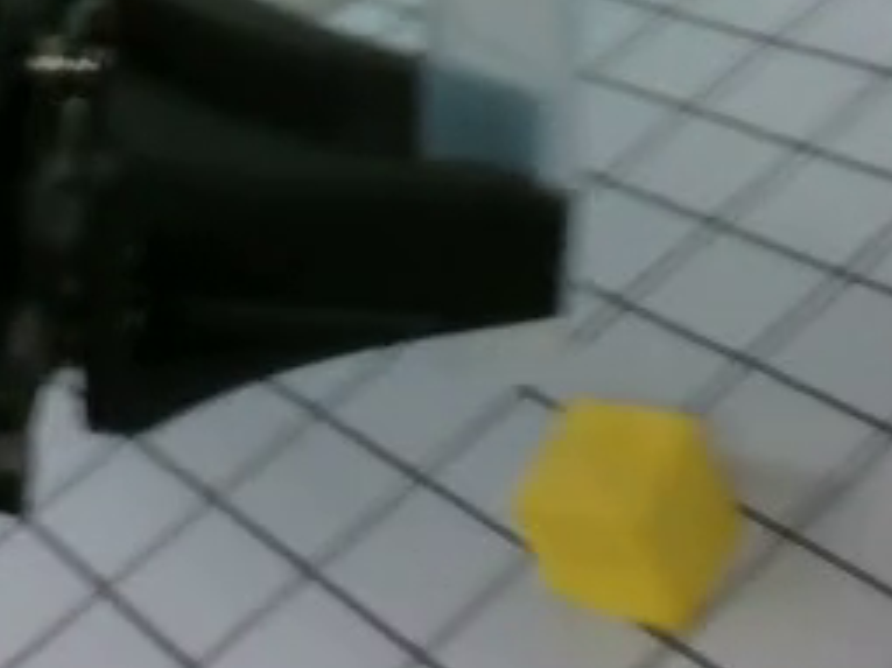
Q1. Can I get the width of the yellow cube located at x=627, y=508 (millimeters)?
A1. About 51mm

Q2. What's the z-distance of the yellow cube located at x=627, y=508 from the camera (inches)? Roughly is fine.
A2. About 18in

